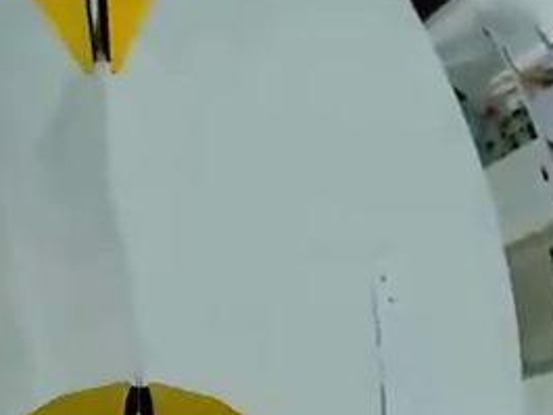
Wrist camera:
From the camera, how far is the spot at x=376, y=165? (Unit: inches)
Approximately 29.3 inches.

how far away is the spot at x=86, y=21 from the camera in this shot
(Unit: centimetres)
Looks like 14.4 centimetres.

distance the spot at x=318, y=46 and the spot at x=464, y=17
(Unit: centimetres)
I'd say 224.8 centimetres.

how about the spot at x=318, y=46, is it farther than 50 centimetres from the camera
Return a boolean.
True

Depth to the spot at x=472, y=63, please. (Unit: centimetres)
I'd estimate 271.6 centimetres.

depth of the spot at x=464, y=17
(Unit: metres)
Estimated at 2.481 metres.

